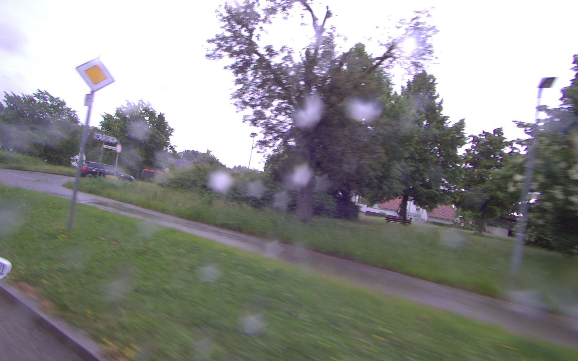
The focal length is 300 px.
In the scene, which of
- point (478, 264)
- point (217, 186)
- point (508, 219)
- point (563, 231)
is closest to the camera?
point (478, 264)

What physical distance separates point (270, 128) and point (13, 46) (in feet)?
20.2

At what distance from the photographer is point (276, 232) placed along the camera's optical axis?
799 centimetres

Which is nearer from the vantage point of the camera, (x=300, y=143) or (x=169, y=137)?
(x=300, y=143)

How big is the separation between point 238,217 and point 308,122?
347cm

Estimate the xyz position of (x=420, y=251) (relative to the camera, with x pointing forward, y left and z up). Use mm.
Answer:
(7023, -3072, -1434)

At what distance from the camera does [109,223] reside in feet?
18.5

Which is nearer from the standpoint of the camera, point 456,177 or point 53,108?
point 456,177

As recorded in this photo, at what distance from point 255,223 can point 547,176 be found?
7028 millimetres

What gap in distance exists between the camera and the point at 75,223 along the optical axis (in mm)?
5448

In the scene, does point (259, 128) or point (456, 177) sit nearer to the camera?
point (259, 128)

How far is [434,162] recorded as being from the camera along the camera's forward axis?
20.7m

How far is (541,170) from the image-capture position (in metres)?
7.25

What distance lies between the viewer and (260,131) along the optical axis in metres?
9.65

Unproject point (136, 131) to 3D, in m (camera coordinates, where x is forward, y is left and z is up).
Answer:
(32.51, 16.83, 5.99)

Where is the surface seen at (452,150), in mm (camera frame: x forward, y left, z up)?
(20021, -10956, 2469)

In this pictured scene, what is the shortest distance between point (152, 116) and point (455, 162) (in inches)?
1234

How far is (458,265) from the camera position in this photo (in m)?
6.36

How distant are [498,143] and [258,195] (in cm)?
2369

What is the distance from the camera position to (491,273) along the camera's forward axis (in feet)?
20.6

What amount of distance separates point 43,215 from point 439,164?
21546mm

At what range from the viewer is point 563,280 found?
6276mm

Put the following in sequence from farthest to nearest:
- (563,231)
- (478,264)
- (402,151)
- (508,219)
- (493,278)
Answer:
(508,219), (402,151), (563,231), (478,264), (493,278)
